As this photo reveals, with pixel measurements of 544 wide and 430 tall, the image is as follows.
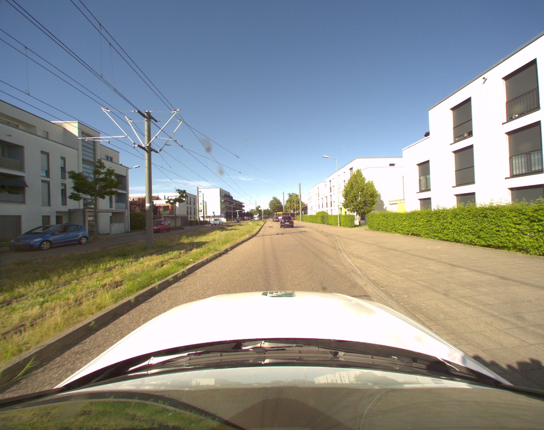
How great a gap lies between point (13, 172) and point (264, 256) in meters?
24.7

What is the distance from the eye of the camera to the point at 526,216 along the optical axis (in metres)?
6.11

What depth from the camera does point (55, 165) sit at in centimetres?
2104

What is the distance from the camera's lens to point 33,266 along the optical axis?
7.10 m

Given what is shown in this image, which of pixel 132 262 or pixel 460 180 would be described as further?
pixel 460 180

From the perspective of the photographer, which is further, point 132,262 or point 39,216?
point 39,216

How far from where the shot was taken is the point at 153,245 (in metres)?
10.3

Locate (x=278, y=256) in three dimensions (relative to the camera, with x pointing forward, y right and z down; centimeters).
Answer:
(776, 9, 160)

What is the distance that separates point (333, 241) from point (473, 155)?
9.94 metres

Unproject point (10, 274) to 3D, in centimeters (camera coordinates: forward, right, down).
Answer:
(617, -805, 182)

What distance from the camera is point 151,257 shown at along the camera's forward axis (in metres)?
8.12

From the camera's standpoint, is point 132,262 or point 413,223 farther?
point 413,223

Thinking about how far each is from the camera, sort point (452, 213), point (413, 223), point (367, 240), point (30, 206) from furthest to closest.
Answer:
point (30, 206), point (413, 223), point (367, 240), point (452, 213)

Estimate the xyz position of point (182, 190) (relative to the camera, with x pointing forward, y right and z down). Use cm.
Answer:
(3242, -1487, -368)

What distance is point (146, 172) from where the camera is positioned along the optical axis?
10.6 meters

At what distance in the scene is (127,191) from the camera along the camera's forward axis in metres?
32.0

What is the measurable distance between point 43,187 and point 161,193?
36.1m

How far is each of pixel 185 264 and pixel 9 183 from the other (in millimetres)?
22262

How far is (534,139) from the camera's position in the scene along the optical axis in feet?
31.3

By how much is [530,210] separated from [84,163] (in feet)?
120

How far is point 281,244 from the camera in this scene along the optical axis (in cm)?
1109

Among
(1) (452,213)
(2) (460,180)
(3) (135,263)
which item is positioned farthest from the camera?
(2) (460,180)

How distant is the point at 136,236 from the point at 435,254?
25342 mm
